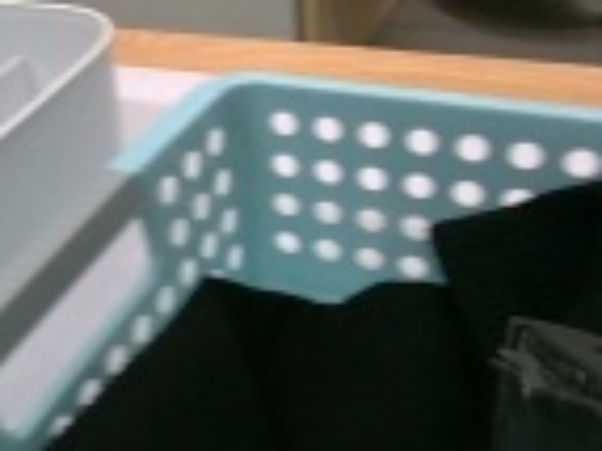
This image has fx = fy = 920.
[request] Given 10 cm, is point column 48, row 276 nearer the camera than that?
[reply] nope
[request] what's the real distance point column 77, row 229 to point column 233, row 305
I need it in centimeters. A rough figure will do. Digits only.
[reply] 5
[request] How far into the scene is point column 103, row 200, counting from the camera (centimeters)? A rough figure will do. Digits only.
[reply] 25
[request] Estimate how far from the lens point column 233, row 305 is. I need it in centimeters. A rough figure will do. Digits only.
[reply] 25
